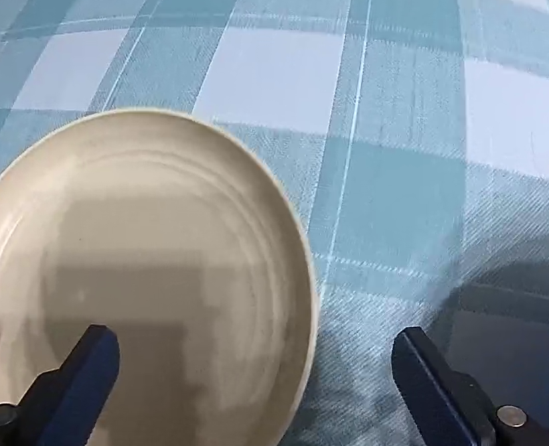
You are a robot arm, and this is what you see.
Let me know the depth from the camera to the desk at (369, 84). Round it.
Roughly 23 centimetres from the viewpoint.

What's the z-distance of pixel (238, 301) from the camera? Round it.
It's 18 centimetres away.

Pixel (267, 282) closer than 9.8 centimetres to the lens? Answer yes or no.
no

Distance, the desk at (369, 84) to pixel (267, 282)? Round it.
About 13 centimetres, straight-line.

